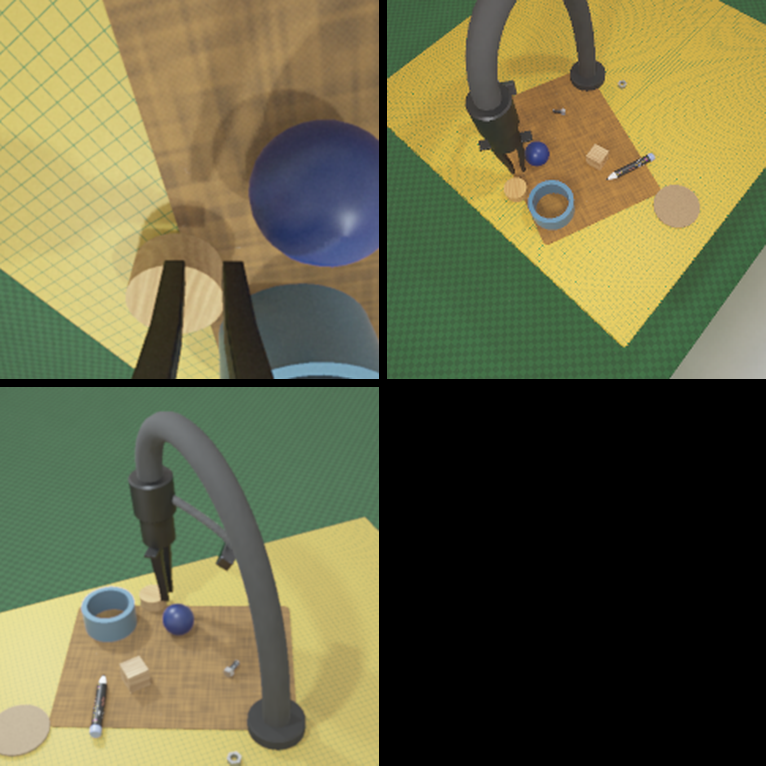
The point at <193, 312> lies at roughly 18.8 centimetres from the camera.
The z-distance from the camera to the cylinder located at <198, 278> is 17.5 centimetres.
The 3D distance between the cylinder located at <198, 278> and the ball located at <326, 193> comes to 8.4 centimetres.
